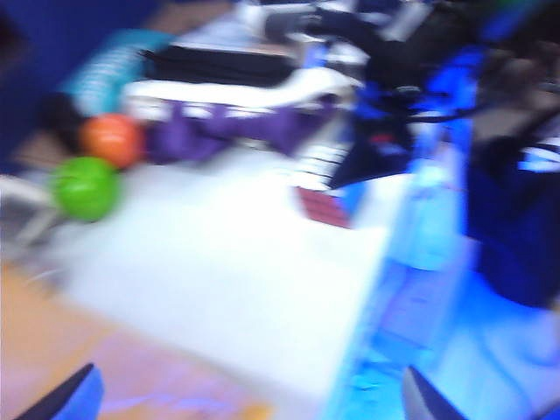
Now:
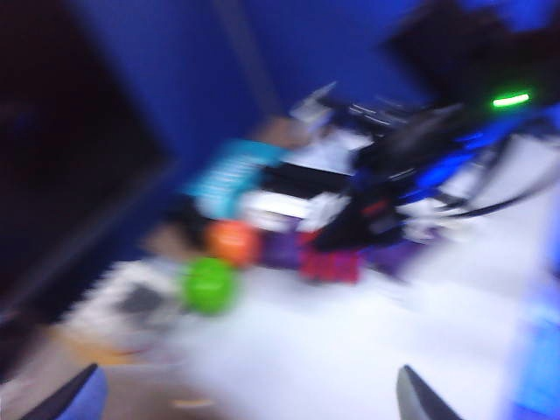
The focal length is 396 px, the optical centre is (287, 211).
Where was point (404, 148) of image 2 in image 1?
moved
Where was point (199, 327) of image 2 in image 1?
[79, 235]
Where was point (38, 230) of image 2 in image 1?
out of view
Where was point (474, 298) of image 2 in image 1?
hidden
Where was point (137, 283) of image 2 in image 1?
[2, 193]
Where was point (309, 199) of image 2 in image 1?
[194, 82]
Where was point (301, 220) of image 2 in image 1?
[185, 106]
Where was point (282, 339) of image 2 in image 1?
[169, 236]
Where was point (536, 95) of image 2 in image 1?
moved
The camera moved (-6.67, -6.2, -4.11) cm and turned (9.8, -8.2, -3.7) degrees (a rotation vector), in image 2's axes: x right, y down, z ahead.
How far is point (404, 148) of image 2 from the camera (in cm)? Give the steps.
Match in image 1: it moved, so can't triangulate
Depth by eye ≈ 29.9 cm
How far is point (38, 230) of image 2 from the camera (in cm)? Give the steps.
Match in image 1: out of view, so can't triangulate
Depth by eye ≈ 46.9 cm
